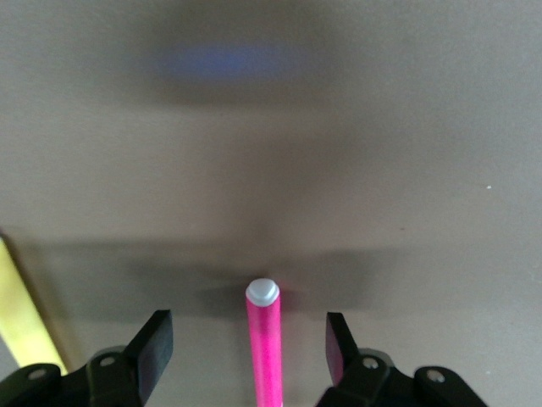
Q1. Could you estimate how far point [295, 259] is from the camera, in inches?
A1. approximately 5.9 in

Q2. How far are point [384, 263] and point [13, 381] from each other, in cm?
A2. approximately 14.4 cm

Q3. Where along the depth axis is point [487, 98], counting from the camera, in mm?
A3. approximately 118 mm

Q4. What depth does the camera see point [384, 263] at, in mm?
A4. approximately 153 mm

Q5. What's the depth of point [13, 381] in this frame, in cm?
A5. approximately 9.9 cm

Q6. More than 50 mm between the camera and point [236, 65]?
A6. yep

